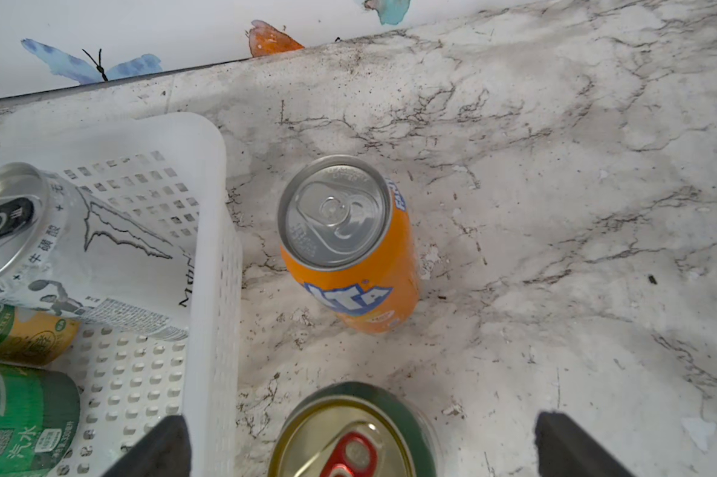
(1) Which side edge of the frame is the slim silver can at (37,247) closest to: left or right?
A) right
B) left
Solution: B
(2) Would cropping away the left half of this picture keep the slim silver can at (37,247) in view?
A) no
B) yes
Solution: A
